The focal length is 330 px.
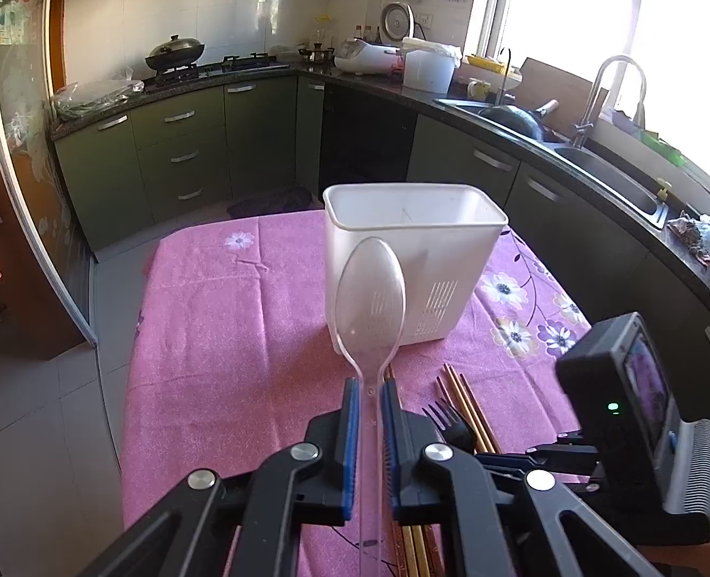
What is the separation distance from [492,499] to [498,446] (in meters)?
0.247

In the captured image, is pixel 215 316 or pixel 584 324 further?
pixel 584 324

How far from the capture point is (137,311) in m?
1.217

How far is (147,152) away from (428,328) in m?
1.590

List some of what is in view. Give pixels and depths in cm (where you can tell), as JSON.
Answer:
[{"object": "fork", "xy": [450, 429]}, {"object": "sink", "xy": [607, 172], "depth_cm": 82.4}, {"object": "pink flowered cloth", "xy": [223, 322], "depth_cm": 34.4}, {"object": "white utensil holder", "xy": [415, 258], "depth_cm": 24.6}, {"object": "clear plastic spoon", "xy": [371, 301]}]

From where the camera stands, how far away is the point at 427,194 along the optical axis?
0.913 ft

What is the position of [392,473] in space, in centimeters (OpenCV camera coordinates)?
(0.9, 4.7, 7.4)

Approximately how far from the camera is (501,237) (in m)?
0.521

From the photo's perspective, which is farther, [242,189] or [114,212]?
[242,189]

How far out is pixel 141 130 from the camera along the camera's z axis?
1.164 meters

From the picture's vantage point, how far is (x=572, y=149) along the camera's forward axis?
0.854 metres

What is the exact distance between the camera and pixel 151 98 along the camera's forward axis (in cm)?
109.8

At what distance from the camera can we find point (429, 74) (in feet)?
3.520

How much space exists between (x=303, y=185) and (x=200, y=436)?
1.809 meters

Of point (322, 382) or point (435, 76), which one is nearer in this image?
point (322, 382)

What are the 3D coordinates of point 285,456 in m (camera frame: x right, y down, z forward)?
(-0.018, 0.042, 0.074)

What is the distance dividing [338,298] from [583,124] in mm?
1200

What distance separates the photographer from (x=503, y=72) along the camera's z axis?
1.095 meters
